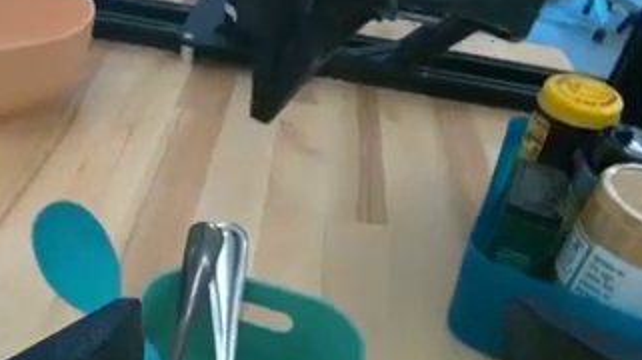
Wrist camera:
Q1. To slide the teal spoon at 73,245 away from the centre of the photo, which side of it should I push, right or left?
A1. right

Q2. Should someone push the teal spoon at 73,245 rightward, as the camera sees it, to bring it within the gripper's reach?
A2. yes

